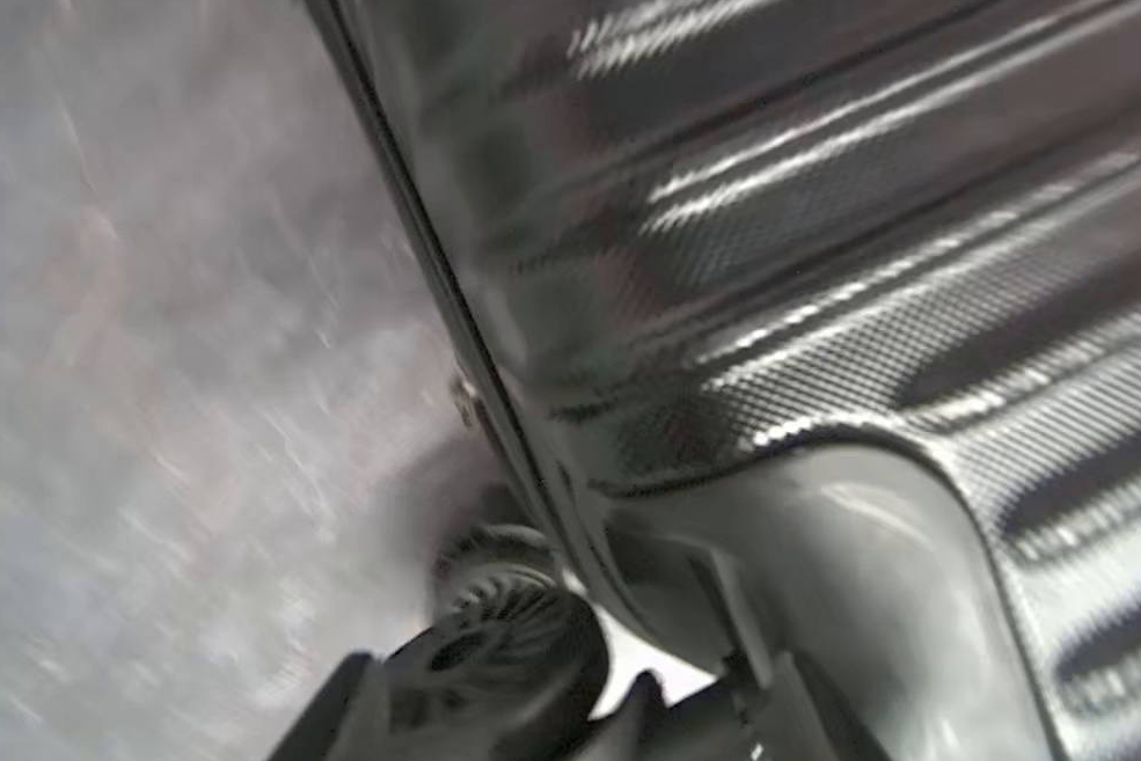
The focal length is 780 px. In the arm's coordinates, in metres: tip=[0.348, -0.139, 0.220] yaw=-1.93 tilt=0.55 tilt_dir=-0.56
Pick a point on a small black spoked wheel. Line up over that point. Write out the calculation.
Small black spoked wheel: pixel (496, 744)
Going straight down, the gripper lands at: (502, 443)
Error right in the image: about -0.009 m
Error up in the image: about -0.014 m
Image right, in the arm's axes = (cos(yaw), sin(yaw)) = (cos(-1.93), sin(-1.93)) = (-0.352, -0.936)
Image up, in the arm's axes = (-sin(yaw), cos(yaw)) = (0.936, -0.352)
Move = error right * image right + error up * image up = -0.009 * (-0.352, -0.936) + (-0.014) * (0.936, -0.352) = (-0.010, 0.013) m
New position = tip + move = (0.348, -0.139) + (-0.010, 0.013) = (0.338, -0.126) m
Length of the move = sqrt((-0.010)^2 + 0.013^2) = 0.016 m
Lined up already (within 0.02 m)? 0.016 < 0.02, so yes
